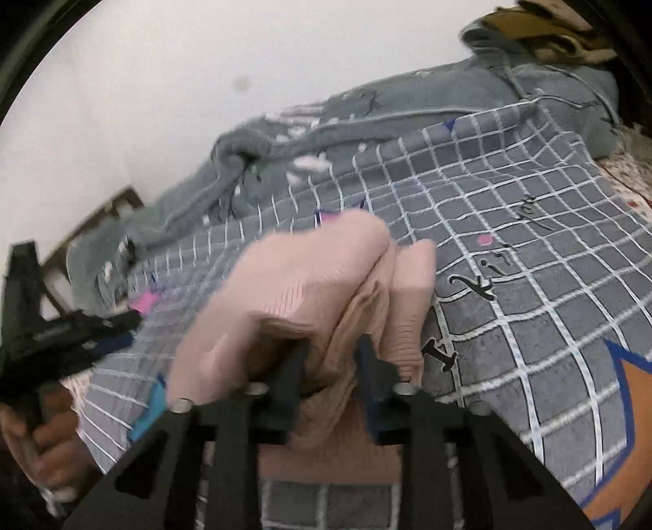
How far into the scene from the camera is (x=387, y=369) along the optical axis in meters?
0.089

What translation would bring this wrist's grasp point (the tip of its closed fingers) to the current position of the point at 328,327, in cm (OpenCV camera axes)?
(-0.2, -1.2, -0.4)

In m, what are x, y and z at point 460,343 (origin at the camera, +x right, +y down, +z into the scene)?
(0.081, 0.041, 0.140)

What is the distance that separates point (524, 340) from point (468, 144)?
33.0 cm

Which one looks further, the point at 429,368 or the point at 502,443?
the point at 429,368

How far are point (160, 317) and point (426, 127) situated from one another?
557 millimetres

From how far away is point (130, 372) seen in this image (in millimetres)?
278

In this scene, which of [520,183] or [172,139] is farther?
[172,139]

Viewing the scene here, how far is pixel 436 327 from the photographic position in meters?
0.159

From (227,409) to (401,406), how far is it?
0.183 feet

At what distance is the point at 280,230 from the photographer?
412 mm

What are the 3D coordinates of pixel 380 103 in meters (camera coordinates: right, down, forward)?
(0.096, -0.335, 0.393)

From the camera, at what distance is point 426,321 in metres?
0.167

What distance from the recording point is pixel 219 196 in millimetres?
504

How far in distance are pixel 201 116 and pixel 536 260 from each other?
1048mm

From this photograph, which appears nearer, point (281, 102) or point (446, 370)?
point (446, 370)

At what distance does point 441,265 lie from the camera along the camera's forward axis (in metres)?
0.204

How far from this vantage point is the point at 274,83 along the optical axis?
627mm

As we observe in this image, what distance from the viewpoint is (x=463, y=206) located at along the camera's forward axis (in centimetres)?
26.1

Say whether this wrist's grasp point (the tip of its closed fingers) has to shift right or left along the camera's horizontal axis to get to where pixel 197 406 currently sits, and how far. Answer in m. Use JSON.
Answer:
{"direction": "left", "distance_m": 0.046}

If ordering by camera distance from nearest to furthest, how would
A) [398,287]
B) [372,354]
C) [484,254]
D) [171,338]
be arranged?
[372,354], [398,287], [484,254], [171,338]

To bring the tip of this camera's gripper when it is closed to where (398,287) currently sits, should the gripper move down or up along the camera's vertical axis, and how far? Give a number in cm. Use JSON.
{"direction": "up", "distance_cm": 3.1}

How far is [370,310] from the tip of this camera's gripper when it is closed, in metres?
0.029

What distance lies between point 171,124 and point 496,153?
1096mm

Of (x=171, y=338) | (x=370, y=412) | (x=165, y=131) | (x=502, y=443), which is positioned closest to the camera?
(x=502, y=443)

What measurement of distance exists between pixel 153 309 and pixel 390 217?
1.519 feet

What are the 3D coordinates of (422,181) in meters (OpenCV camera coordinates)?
(0.141, -0.149, 0.349)
